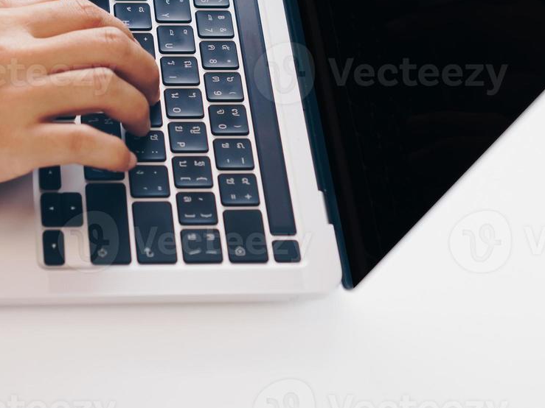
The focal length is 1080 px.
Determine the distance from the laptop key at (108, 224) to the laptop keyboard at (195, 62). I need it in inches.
approximately 3.6 in
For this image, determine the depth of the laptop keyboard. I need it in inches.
approximately 19.3 in
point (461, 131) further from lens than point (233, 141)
no
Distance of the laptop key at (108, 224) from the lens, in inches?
approximately 17.4 in
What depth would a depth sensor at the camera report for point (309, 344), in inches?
approximately 17.4 in
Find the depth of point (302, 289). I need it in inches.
approximately 17.2 in
